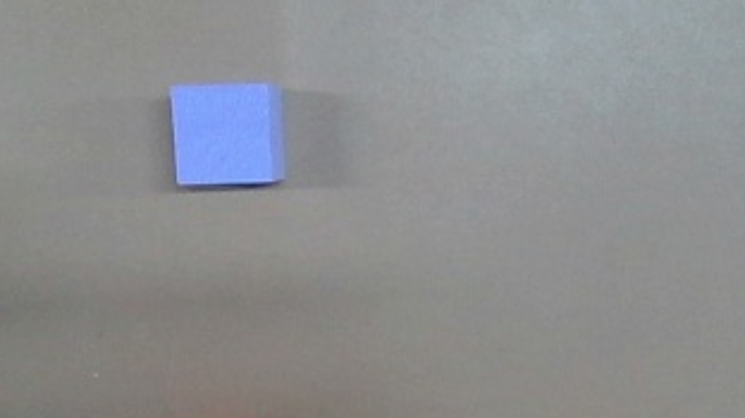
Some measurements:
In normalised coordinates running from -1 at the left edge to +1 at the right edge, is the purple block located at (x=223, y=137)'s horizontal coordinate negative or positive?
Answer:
Negative.
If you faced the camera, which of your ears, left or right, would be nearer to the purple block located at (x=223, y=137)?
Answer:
Right.
